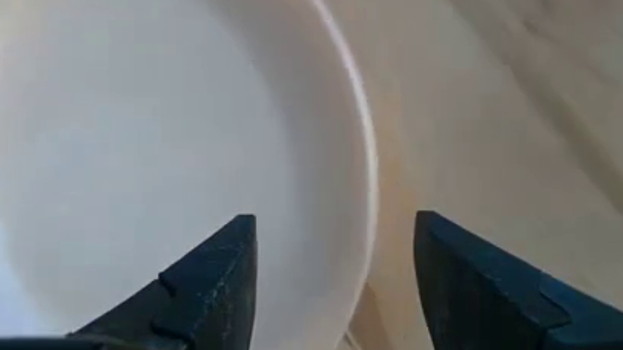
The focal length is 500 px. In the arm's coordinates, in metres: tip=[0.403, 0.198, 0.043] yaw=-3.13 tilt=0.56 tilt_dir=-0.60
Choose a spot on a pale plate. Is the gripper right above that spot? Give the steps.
Pale plate: at (146, 111)
Spot straight below the gripper: (375, 214)
Offset right in the image ≈ -0.090 m
Offset up in the image ≈ 0.029 m
Image right, in the arm's axes = (cos(yaw), sin(yaw)) = (cos(-3.13), sin(-3.13)) = (-1.000, -0.012)
Image up, in the arm's axes = (-sin(yaw), cos(yaw)) = (0.012, -1.000)
Move = offset right × image right + offset up × image up = -0.090 × (-1.000, -0.012) + 0.029 × (0.012, -1.000) = (0.090, -0.028) m
New position = tip + move = (0.403, 0.198) + (0.090, -0.028) = (0.493, 0.170) m
Distance to move = √(0.090² + (-0.028)²) = 0.094 m
Lined up (within 0.02 m)? 0.094 ≥ 0.02, so no
